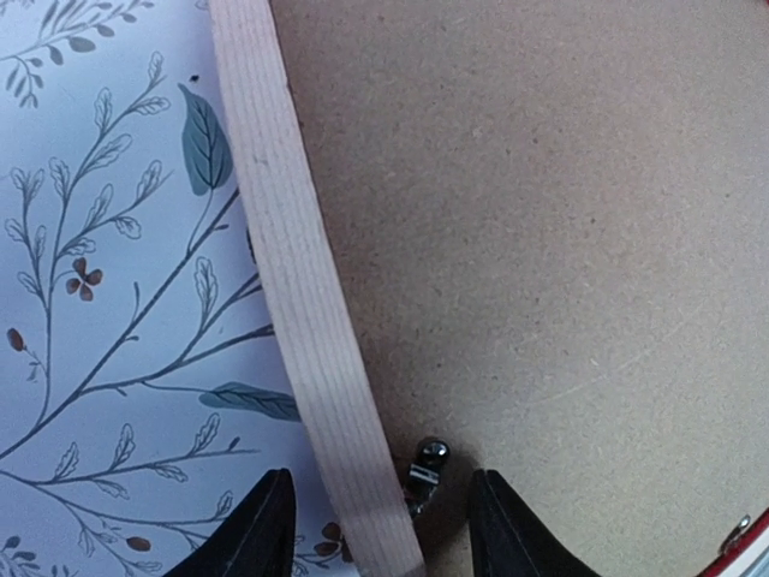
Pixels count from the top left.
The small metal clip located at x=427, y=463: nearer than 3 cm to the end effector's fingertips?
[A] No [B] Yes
B
